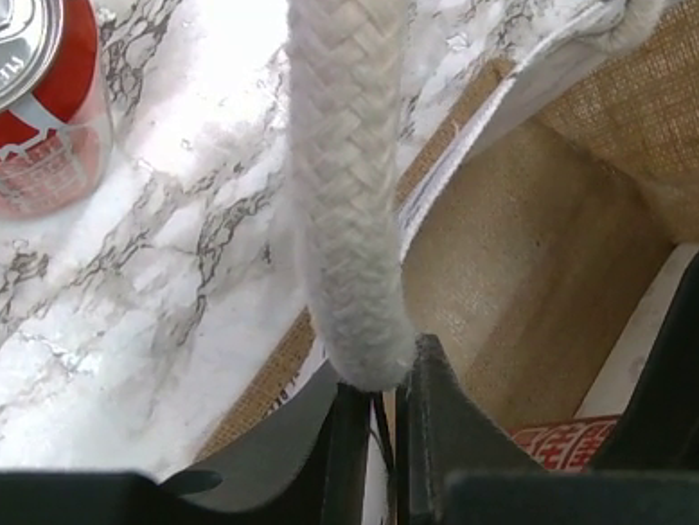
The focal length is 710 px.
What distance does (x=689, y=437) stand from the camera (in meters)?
0.14

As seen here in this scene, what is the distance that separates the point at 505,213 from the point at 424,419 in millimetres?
234

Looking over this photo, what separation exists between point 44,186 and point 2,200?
12 mm

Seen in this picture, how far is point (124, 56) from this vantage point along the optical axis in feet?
0.91

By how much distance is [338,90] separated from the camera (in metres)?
0.07

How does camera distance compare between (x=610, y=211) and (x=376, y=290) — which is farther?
(x=610, y=211)

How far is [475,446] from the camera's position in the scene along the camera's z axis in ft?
0.28

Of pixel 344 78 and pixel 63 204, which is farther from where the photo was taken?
pixel 63 204

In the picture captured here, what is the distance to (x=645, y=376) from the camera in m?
0.15

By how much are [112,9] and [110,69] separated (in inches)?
0.92

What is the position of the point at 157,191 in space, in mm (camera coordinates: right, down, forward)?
(-73, -27, 278)

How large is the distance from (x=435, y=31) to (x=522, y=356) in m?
0.15

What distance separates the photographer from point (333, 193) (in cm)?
7.6

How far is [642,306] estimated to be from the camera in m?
0.33

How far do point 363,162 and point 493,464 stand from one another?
0.04 metres

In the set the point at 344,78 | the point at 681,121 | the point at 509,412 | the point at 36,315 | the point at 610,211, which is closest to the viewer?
the point at 344,78

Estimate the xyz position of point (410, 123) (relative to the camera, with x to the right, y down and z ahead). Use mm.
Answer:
(27, -61, 308)

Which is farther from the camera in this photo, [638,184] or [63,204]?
[638,184]

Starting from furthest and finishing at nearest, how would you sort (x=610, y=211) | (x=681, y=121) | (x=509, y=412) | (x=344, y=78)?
1. (x=610, y=211)
2. (x=509, y=412)
3. (x=681, y=121)
4. (x=344, y=78)

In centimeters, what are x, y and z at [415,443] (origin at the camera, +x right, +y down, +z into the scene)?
(0.8, 2.3, 8.8)

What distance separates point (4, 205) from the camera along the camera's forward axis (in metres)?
0.23

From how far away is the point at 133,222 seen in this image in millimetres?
275

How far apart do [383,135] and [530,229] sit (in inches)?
10.12
